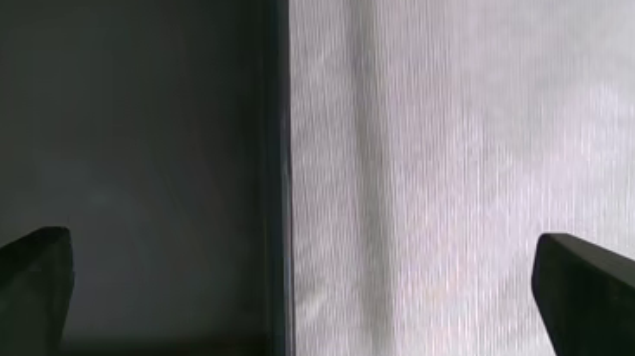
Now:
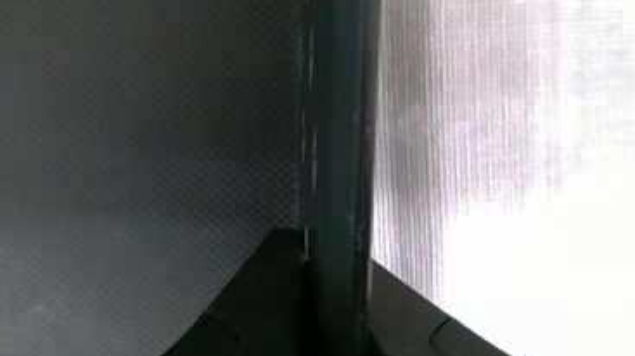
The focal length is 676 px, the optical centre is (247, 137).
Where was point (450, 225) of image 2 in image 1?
[395, 134]
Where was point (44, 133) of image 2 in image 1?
[109, 80]
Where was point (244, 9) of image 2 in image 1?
out of view
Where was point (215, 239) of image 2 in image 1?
[231, 149]
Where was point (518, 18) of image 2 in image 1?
out of view
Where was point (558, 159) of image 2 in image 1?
[469, 85]
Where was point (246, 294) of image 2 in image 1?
on the gripper
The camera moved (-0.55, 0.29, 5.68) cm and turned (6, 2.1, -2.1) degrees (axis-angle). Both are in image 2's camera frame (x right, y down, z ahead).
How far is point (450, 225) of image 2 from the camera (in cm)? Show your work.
Same point in image 1: (395, 134)
Lens distortion: small
Corrected for the turn = (395, 134) rotated by (-6, -2.1, 2.1) degrees = (369, 210)
Disparity in x = 369 - 450 = -81 px
Pixels from centre = 369 - 247 = 122 px
Depth = (focal length * move right - pixels from centre * move ahead) / disparity = (676 * (-0.55) - 122 * 5.68) / (-81) = (-371.8 - 692.96) / (-81) = -1064.76 / (-81) = 13.1 cm
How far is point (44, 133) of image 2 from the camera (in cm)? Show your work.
Same point in image 1: (109, 80)
Lens distortion: small
Corrected for the turn = (109, 80) rotated by (-6, -2.1, 2.1) degrees = (84, 145)
Disparity in x = 84 - 44 = 40 px
Pixels from centre = 84 - 247 = -163 px
Depth = (focal length * move right - pixels from centre * move ahead) / disparity = (676 * (-0.55) - (-163) * 5.68) / 40 = (-371.8 - (-925.84)) / 40 = 554.04 / 40 = 13.9 cm
